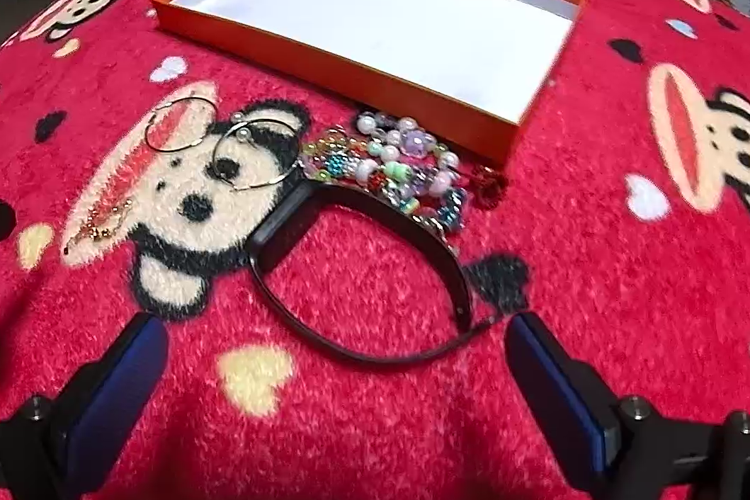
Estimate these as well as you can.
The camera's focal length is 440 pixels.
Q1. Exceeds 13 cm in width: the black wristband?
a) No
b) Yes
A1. a

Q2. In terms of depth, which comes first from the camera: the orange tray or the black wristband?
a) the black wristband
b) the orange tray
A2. a

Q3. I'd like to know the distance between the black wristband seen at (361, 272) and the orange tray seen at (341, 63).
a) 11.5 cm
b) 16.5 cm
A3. a

